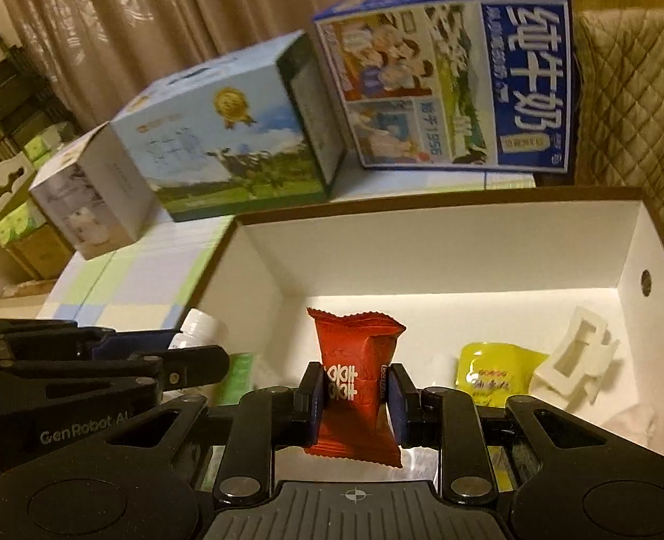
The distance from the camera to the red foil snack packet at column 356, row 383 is 5.2 inches.
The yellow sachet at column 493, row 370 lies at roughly 10.4 inches from the camera.
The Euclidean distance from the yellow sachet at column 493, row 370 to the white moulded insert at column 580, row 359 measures 2.8 inches.
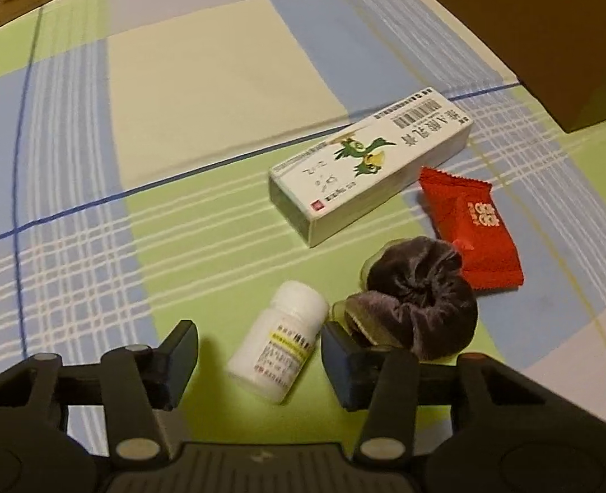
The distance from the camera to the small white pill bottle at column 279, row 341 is 6.3 inches.
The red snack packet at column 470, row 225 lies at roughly 7.6 inches from the camera.
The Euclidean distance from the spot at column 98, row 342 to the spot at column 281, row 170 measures 4.9 inches.
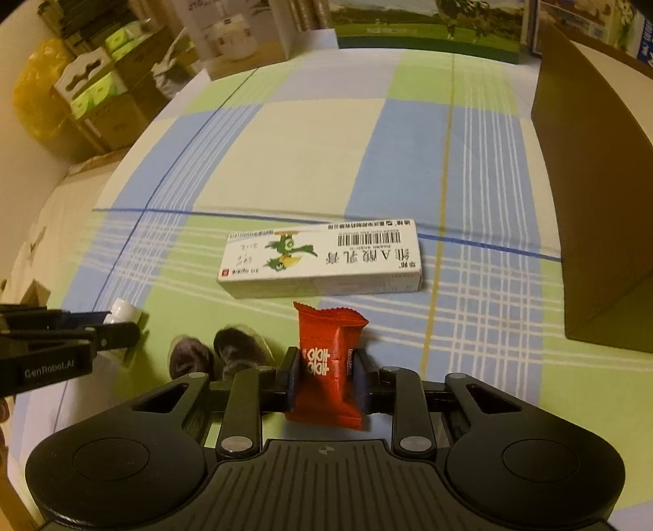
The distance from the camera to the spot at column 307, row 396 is 5.2 inches.
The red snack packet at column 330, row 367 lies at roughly 5.2 inches from the camera.
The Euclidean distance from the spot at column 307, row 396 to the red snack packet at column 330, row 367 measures 0.7 inches.
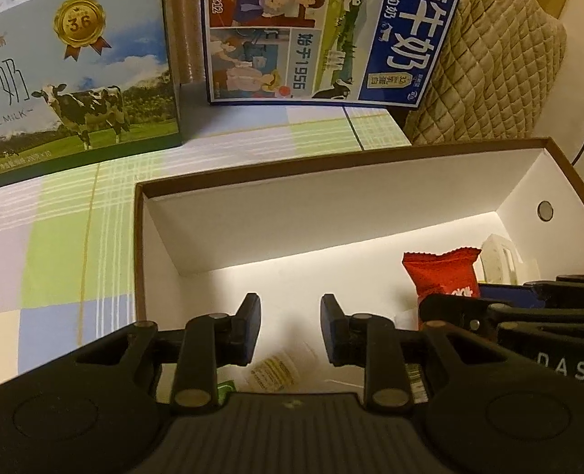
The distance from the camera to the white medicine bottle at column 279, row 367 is 9.4 inches.
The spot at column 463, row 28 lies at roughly 14.8 inches from the camera.
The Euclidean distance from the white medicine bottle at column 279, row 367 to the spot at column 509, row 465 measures 8.5 inches.
